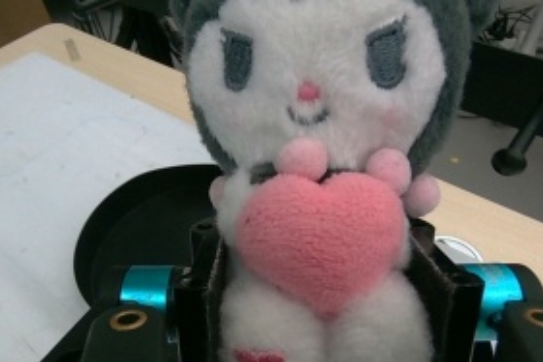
I'm curious, is the pink heart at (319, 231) narrower than 1 centimeter?
1) Yes 2) No
2
In the image, to move the pink heart to the plush toy, is the direction down or up?
1) down 2) up
2
